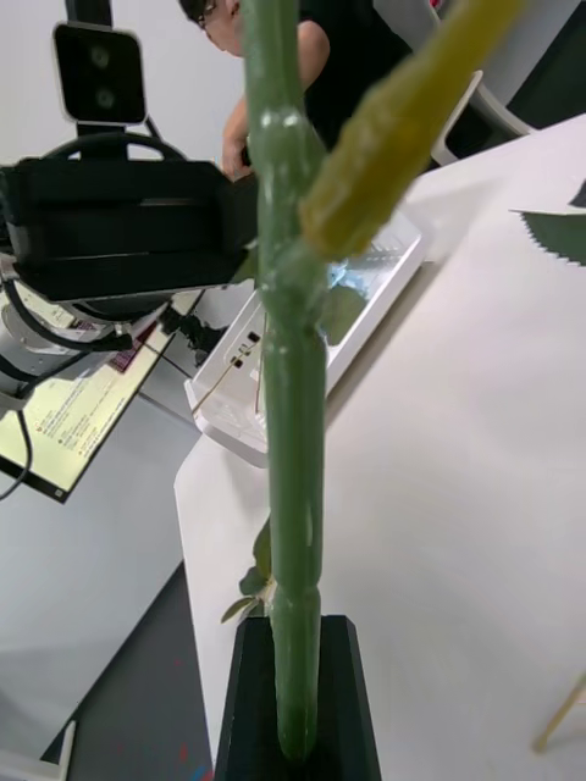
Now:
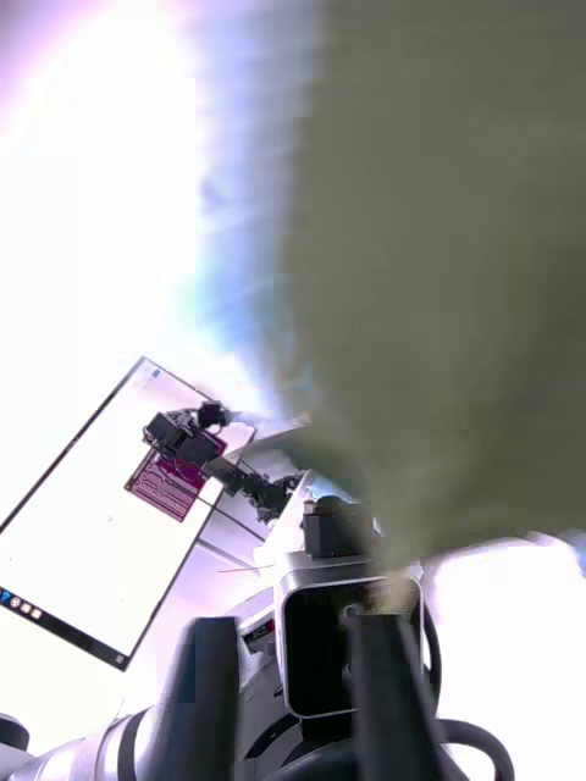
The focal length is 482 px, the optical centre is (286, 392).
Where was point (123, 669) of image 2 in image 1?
[63, 501]
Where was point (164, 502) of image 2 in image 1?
hidden
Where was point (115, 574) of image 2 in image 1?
[54, 416]
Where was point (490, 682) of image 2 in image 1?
[374, 477]
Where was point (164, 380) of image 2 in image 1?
hidden
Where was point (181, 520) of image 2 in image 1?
[122, 371]
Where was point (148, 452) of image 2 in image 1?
hidden
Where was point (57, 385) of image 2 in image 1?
out of view
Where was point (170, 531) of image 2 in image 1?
[111, 380]
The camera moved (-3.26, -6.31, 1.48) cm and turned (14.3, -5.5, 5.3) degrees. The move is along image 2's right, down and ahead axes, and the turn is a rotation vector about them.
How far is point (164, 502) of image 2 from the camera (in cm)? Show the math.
In image 1: hidden, so can't triangulate
Depth by eye ~ 197.1 cm
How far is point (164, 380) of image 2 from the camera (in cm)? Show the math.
In image 1: hidden, so can't triangulate
Depth by eye ~ 222.4 cm
